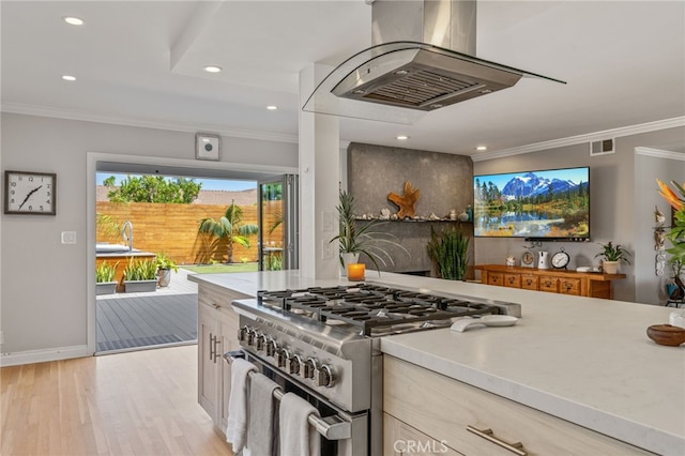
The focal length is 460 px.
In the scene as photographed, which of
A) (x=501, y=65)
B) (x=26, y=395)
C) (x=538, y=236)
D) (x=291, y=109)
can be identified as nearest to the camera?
(x=501, y=65)

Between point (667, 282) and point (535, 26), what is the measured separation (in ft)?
14.5

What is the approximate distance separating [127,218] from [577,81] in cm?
950

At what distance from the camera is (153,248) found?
10.6 meters

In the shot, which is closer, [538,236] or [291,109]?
[291,109]

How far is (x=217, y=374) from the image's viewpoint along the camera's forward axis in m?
2.51

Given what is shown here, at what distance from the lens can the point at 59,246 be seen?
14.2 ft

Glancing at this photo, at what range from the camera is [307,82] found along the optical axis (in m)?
2.85

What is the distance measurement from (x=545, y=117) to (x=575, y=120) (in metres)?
0.38

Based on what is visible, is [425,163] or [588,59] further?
[425,163]

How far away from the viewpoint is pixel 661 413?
72 cm

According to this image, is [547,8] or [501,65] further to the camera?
[547,8]

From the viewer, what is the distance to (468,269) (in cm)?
683

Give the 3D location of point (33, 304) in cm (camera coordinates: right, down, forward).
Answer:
(-281, 70, 421)

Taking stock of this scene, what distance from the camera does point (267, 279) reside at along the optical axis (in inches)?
108

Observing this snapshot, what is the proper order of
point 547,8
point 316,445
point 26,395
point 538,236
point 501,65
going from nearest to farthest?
point 316,445 < point 501,65 < point 547,8 < point 26,395 < point 538,236

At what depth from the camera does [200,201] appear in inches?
466

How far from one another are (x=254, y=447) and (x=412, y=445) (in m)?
0.69

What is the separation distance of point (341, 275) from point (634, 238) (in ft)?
12.4

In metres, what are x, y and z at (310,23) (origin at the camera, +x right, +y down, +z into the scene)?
(-0.15, -0.99, 2.24)

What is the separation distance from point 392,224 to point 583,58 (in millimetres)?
3617

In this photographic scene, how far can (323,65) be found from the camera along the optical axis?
9.16 ft

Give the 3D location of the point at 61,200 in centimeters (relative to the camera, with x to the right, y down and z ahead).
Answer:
(-263, -26, 433)
